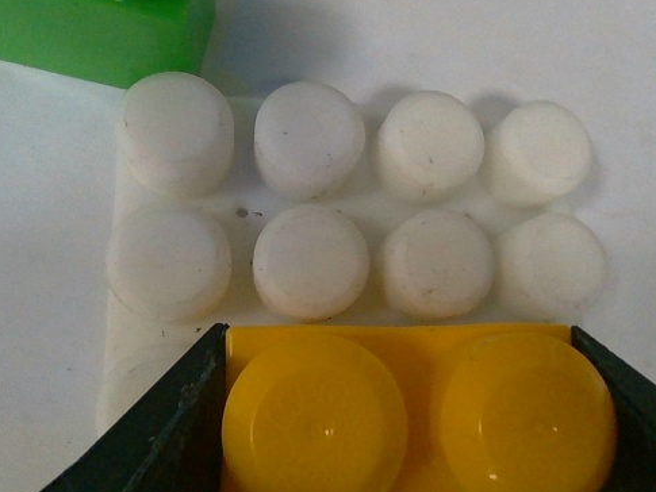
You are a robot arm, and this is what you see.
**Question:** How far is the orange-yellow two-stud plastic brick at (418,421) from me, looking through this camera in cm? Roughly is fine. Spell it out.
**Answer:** Nine centimetres.

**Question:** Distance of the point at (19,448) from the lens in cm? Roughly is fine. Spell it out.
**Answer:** Twelve centimetres.

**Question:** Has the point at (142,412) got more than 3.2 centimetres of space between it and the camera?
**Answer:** Yes.

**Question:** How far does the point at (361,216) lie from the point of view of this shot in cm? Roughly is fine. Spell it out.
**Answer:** Fourteen centimetres.

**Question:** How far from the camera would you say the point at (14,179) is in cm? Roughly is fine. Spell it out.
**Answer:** Thirteen centimetres.

